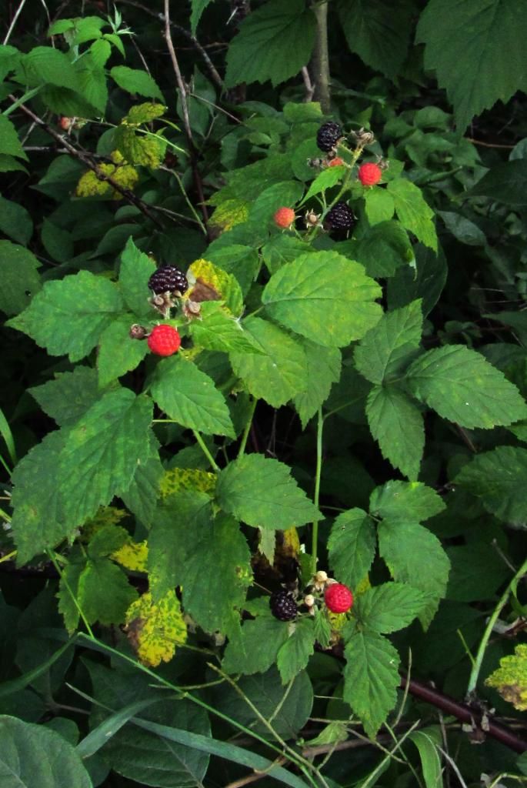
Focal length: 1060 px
1. How wide is the leaf with yellow spots at (156,628), so I know how far to open the claw?
A. 26mm
B. 12mm
C. 56mm
D. 5mm
A
2. Edge to edge, how wide is the small green leaflet at (323,298)?
A. 17mm
B. 36mm
B
3. Please work out how wide the berry stem at (316,494) is. Roughly is fine.
2mm
4. Could you estimate how far the brown branch at (89,163) is from the camera?
A. 276mm
B. 599mm
C. 882mm
D. 407mm
B
